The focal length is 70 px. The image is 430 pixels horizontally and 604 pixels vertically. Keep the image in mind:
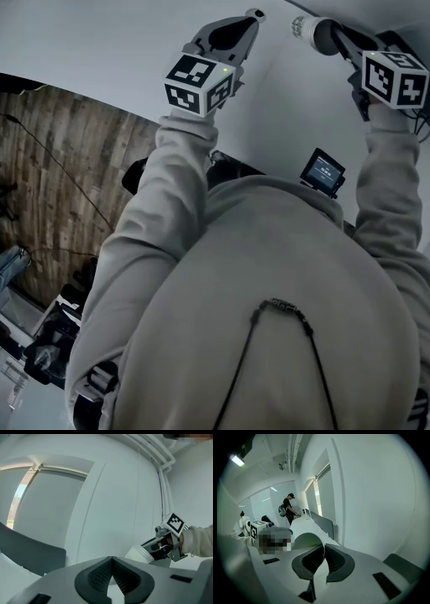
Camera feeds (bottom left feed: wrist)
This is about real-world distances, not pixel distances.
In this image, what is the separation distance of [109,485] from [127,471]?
1.307ft

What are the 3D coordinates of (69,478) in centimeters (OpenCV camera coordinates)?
(-42.0, -47.0, 65.4)

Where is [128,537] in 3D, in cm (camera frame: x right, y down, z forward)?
(20.0, 17.0, 55.3)

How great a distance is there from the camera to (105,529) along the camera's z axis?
1.638 ft

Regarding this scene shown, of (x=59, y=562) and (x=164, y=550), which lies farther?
(x=59, y=562)

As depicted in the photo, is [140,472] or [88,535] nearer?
[88,535]

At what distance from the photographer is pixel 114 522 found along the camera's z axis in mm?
534

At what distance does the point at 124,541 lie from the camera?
53.2 centimetres

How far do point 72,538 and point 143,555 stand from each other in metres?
0.424

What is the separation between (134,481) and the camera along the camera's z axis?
0.714m

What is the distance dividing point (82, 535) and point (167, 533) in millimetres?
464

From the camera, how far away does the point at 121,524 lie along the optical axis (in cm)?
55.2

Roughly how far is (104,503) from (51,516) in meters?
0.514

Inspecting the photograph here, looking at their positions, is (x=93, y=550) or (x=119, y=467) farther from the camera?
(x=119, y=467)

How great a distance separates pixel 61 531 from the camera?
538 millimetres

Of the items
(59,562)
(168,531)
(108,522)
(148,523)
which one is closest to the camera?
(168,531)

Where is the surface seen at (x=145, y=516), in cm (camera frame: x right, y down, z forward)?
(43.6, -3.4, 67.0)

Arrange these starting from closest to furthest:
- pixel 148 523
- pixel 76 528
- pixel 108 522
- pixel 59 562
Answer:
pixel 59 562, pixel 76 528, pixel 108 522, pixel 148 523

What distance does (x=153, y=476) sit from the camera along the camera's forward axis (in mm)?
934

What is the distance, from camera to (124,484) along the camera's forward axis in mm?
647

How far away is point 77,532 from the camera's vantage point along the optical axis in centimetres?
42.3

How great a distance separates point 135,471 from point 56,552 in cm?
119.2

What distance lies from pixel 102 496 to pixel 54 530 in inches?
21.10
